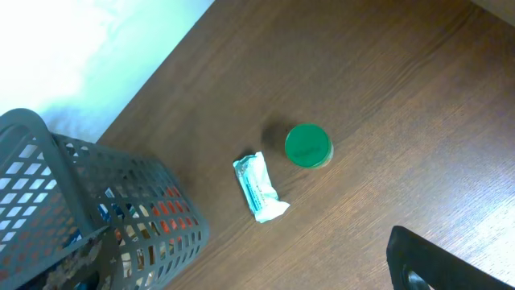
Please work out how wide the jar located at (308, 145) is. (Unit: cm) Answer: 7.0
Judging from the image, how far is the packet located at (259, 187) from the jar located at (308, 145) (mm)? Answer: 120
